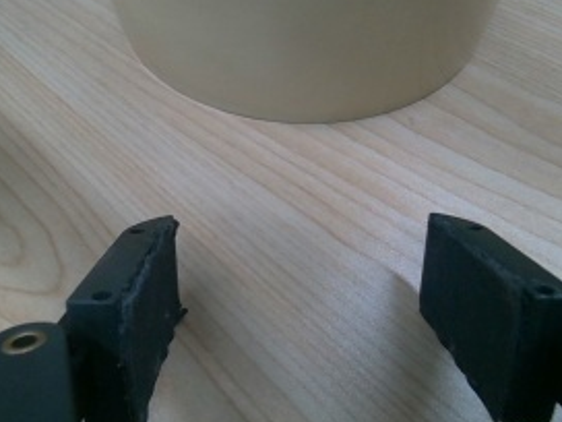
**How far from the camera would you say the beige perforated-top tub located at (x=302, y=38) is?**
approx. 11.3cm

**How distant is the point at (x=110, y=350) from the point at (x=259, y=414)?**
approx. 4.5cm

**Distance from camera to the point at (x=360, y=71): does it exceed 24cm? True or false?**
false

